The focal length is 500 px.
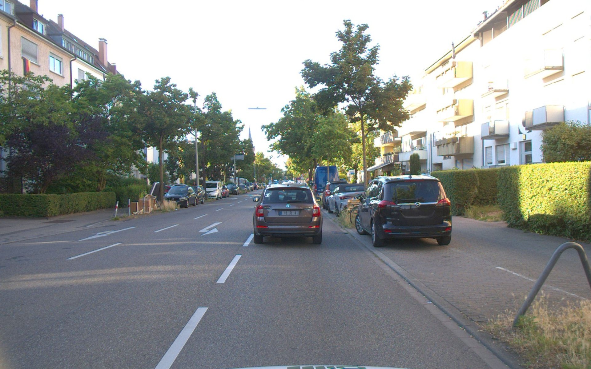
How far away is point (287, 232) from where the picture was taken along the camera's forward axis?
11312 mm

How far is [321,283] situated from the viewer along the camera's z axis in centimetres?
757

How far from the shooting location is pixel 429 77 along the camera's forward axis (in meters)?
49.5

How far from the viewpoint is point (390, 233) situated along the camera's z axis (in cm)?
1117

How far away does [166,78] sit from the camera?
3004 cm

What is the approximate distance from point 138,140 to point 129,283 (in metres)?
27.1

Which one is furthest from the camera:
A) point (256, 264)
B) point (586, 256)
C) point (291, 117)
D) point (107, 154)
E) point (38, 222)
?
point (291, 117)

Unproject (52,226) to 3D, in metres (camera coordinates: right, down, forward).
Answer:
(-9.89, 1.71, 19.87)

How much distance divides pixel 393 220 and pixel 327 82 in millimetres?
8369

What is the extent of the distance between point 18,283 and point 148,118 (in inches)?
906

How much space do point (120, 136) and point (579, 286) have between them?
2729 centimetres

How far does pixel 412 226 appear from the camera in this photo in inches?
439

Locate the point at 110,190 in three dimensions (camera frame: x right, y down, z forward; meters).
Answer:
(-13.20, 0.61, 34.61)

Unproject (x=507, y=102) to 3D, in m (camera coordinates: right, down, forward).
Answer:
(13.68, -4.98, 32.84)

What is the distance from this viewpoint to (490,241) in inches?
472

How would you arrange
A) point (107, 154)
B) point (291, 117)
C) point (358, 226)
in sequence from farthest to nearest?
point (291, 117) → point (107, 154) → point (358, 226)

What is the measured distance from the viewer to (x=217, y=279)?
25.6 feet

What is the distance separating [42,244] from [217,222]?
6696 mm

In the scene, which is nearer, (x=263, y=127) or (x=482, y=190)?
(x=482, y=190)

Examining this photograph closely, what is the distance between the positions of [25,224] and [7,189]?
9369 mm

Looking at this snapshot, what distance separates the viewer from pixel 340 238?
1373 cm

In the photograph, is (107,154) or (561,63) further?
(107,154)

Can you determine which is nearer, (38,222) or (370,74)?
(370,74)
